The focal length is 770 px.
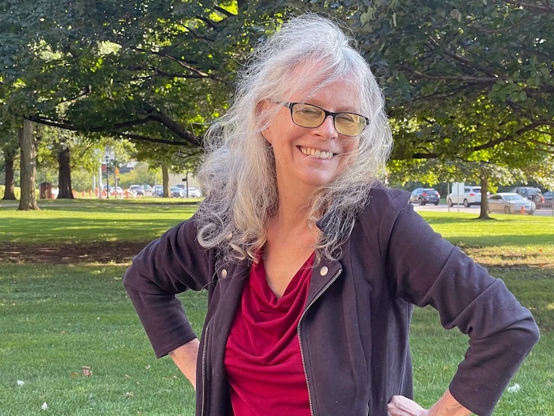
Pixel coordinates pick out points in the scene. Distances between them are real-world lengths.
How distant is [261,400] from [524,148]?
14626mm

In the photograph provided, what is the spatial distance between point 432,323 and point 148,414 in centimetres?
441

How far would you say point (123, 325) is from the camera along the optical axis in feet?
27.5

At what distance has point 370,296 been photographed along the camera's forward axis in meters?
1.75

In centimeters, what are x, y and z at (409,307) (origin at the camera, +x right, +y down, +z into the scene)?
(32, 24, 187)

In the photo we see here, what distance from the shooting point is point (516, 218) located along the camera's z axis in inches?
1414

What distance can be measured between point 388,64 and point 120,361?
3740 mm

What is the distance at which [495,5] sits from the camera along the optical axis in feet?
23.1

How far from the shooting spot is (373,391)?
5.80 ft

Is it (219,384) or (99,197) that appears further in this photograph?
(99,197)

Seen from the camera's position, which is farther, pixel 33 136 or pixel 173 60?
pixel 33 136

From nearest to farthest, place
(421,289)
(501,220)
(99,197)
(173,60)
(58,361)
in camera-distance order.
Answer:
(421,289) < (58,361) < (173,60) < (501,220) < (99,197)

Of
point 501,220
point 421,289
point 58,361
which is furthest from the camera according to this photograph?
point 501,220

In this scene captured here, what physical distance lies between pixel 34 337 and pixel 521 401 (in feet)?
15.6

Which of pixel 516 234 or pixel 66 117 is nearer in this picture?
pixel 66 117

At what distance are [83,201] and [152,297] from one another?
157 ft

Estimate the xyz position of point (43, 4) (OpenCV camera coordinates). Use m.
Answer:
(-3.40, -2.96, 11.20)

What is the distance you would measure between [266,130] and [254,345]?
56cm

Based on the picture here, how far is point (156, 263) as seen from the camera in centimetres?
222

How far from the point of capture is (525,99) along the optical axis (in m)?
7.45

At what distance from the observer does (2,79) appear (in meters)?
12.4

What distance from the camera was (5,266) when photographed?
14262mm

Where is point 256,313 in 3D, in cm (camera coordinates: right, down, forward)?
(-5, 26, 193)
